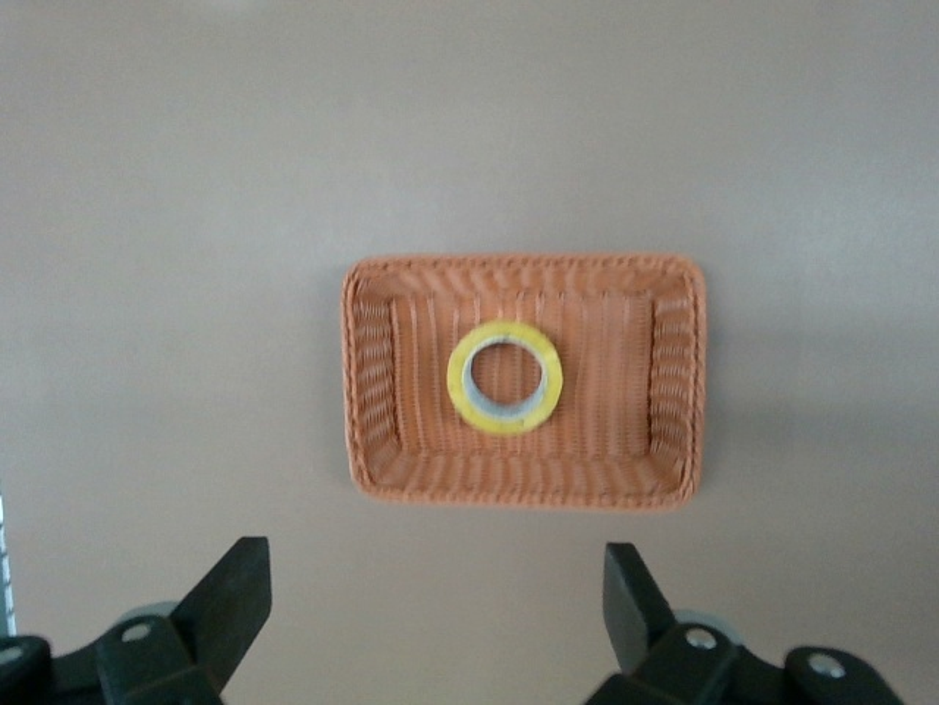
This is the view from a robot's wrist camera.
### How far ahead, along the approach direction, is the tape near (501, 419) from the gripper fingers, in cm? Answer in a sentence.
The along-axis distance from the fingertips to the tape near (501, 419) works out to 40.5 cm.

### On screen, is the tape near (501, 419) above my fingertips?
Yes.

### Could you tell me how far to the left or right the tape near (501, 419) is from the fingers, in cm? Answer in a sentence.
Seen from the wrist camera, the tape near (501, 419) is offset from the fingertips by 3.6 cm to the right.

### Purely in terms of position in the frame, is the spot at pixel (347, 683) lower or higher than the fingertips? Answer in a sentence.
In the frame, the spot at pixel (347, 683) appears lower than the fingertips.

